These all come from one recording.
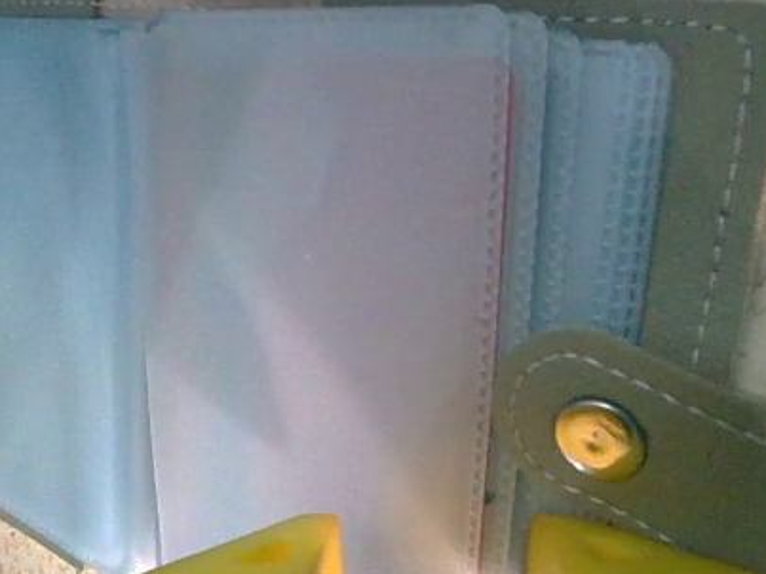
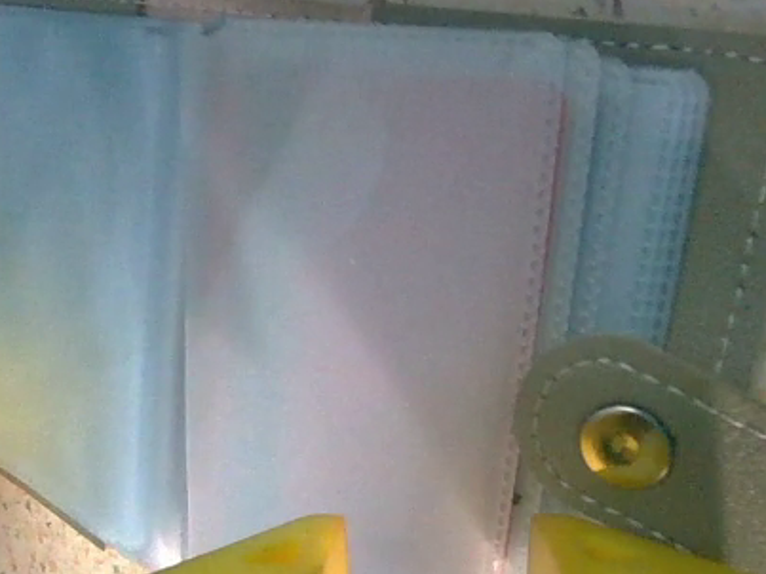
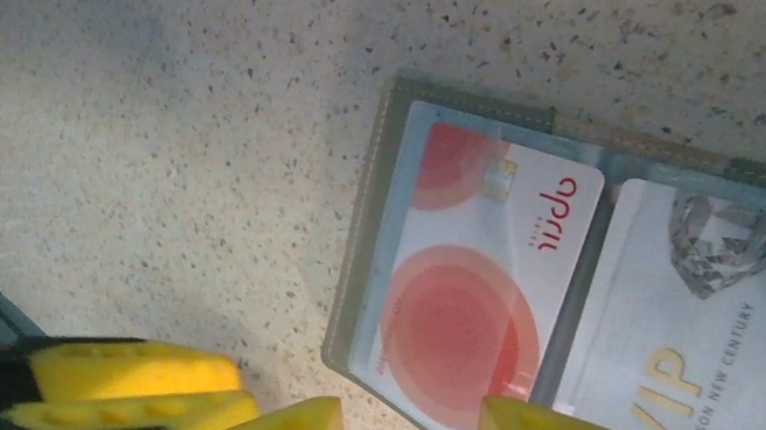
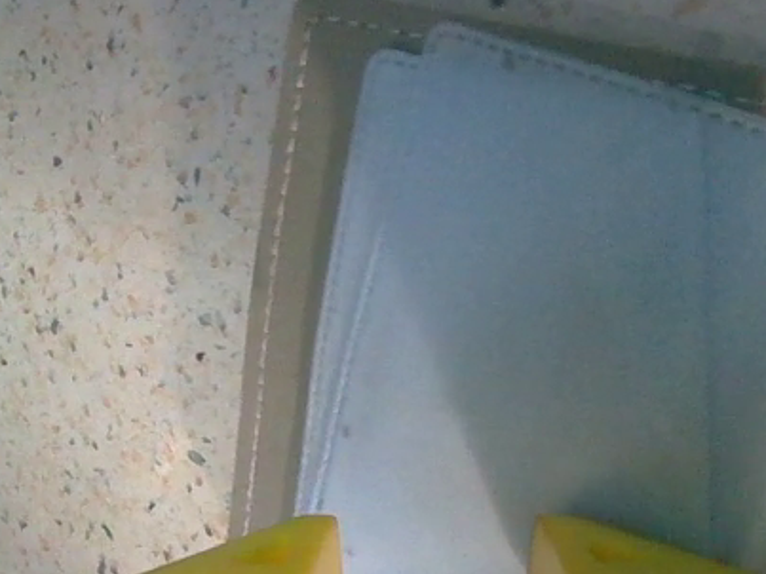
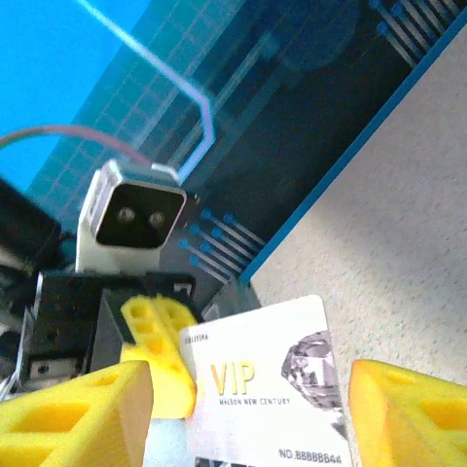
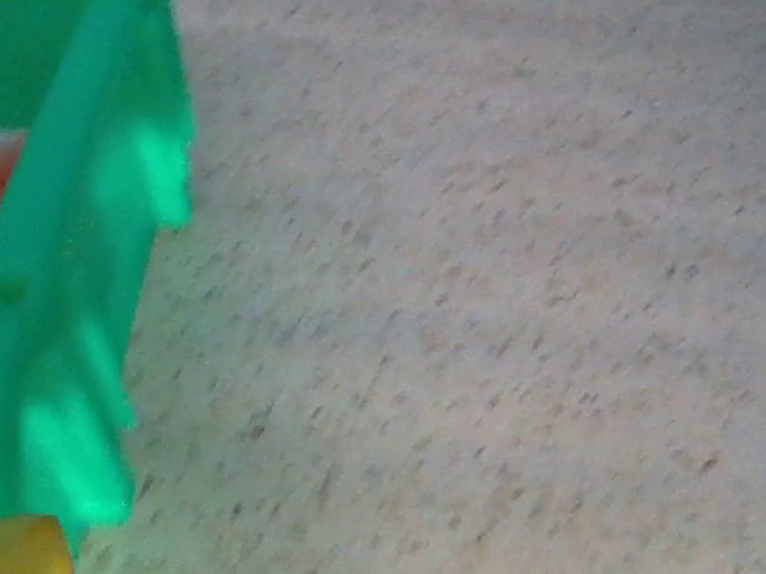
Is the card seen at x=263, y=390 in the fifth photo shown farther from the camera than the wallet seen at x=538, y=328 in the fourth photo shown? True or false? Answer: true
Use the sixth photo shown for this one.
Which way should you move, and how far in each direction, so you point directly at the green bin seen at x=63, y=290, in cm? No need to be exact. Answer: 6 cm left, 2 cm up
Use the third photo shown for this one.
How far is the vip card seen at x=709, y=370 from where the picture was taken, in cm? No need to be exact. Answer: approximately 12 cm
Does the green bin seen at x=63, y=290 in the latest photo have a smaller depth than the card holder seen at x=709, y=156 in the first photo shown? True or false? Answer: false
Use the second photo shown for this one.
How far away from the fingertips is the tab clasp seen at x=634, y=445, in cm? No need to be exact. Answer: approximately 3 cm
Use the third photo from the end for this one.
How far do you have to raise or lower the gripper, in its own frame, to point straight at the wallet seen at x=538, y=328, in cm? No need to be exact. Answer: 3 cm up
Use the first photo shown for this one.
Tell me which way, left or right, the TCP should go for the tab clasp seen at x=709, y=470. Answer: right
